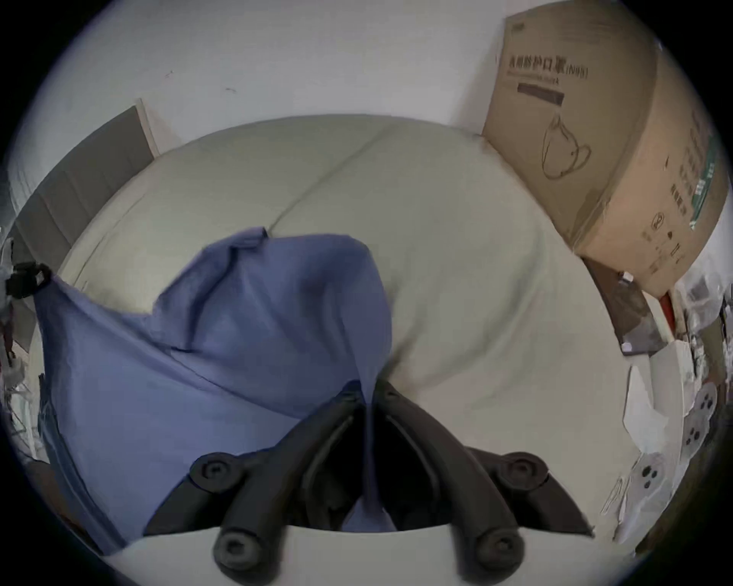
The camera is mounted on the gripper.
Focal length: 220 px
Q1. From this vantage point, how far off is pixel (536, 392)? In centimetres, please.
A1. Looks like 12.2 cm.

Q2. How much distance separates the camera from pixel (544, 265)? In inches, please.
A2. 7.7 in from the camera.

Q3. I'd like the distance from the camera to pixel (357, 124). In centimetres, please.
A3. It's 45.9 cm away.

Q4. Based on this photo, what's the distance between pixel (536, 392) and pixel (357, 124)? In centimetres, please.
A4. ~63.9 cm

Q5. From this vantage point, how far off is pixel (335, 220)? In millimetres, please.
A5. 211 mm, roughly.

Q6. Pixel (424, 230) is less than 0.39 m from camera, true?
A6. Yes.

